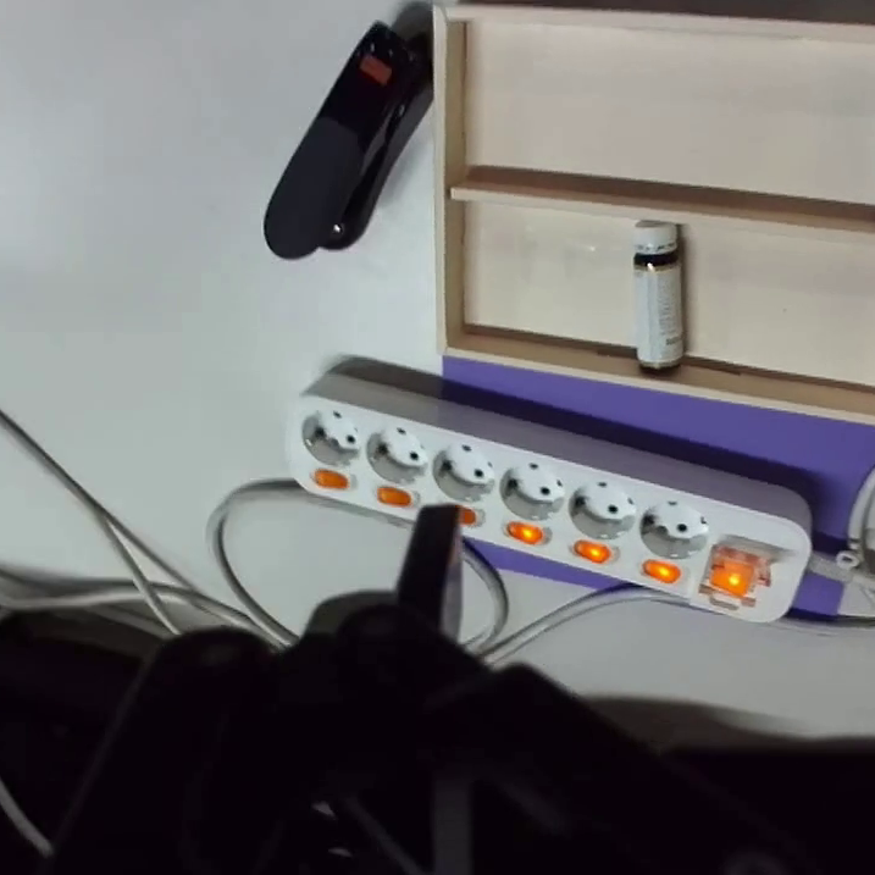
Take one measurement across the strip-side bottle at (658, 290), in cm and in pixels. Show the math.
Physical size ≈ 8.0 cm
Opposite edges: (656, 221), (661, 371)
Size in pixels = √((661 - 656)² + (371 - 221)²) = 150 px
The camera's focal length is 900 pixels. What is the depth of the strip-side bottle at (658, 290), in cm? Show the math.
Distance from the camera = focal length × physical size / size in pixels = 900 × 8.0 / 150 = 48.0 cm
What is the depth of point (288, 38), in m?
0.473
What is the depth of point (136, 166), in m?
0.530
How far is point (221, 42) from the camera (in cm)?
48.2
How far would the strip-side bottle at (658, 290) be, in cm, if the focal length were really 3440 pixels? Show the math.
Distance from the camera = focal length × physical size / size in pixels = 3440 × 8.0 / 150 = 183.5 cm
